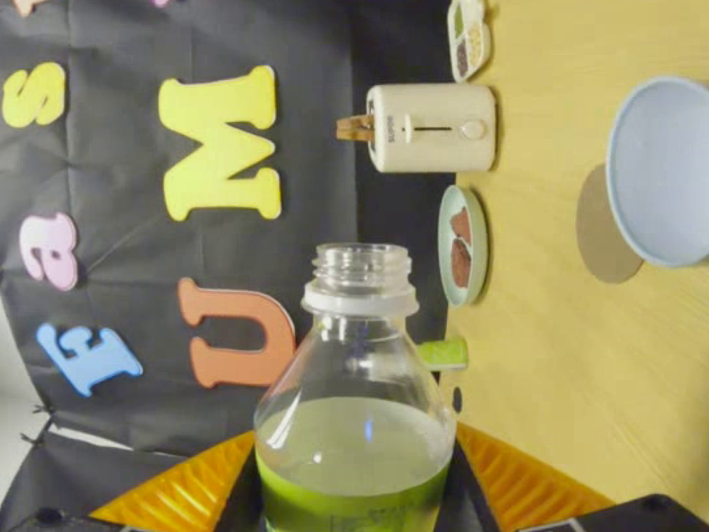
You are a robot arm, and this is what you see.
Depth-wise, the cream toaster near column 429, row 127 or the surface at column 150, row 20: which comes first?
cream toaster near column 429, row 127
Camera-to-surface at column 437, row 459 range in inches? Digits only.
4.0
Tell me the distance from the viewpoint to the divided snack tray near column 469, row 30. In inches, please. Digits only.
19.2
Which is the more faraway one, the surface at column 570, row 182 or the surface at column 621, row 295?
surface at column 570, row 182
